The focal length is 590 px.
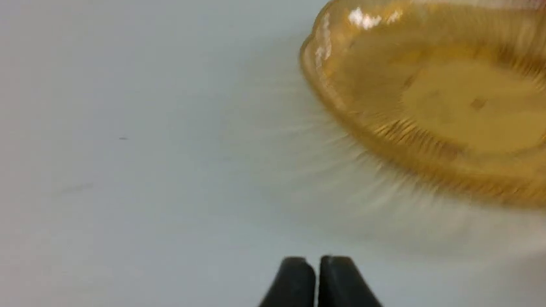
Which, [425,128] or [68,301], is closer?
[68,301]

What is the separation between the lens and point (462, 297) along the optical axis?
28.7cm

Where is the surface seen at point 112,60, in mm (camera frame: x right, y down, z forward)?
(-120, -70, 450)

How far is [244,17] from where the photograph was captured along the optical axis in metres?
0.506

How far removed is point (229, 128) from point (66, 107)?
4.36 inches

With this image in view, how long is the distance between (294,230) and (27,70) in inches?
9.76

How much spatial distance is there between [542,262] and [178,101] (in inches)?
9.86

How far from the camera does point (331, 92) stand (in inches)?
14.27

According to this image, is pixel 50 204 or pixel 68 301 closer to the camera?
pixel 68 301

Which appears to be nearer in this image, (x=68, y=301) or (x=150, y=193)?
(x=68, y=301)

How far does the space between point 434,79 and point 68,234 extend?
0.268 m

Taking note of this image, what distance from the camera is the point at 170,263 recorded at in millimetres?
298

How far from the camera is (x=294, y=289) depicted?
0.323ft

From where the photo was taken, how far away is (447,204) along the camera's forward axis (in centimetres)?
33.5

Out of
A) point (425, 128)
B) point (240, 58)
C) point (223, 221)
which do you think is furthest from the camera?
point (240, 58)

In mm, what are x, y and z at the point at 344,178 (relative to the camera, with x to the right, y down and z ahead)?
(43, 15, 350)

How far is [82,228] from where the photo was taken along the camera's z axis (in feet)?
1.035

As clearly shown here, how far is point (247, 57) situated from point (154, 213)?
0.174 m

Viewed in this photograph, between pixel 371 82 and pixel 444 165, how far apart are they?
0.126m

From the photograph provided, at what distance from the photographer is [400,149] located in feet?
1.006

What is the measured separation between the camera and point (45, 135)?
1.240 feet

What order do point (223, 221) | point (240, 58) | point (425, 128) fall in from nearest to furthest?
point (223, 221), point (425, 128), point (240, 58)

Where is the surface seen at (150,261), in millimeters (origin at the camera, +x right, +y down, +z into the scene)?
(-61, 54, 299)
